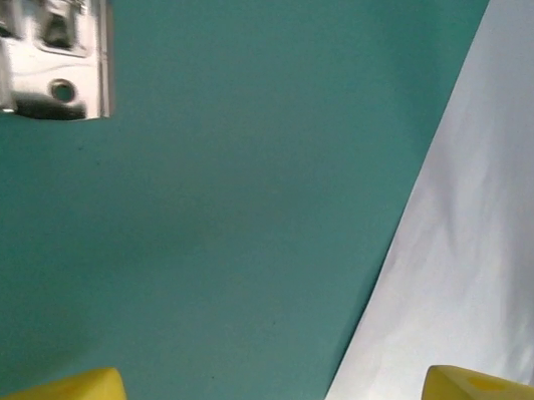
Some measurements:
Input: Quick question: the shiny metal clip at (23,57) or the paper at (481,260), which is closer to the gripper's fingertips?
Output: shiny metal clip
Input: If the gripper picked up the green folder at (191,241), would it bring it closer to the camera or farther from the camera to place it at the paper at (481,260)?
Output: farther
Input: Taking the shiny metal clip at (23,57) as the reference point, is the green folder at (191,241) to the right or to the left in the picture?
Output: right
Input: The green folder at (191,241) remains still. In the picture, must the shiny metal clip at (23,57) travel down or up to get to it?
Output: down
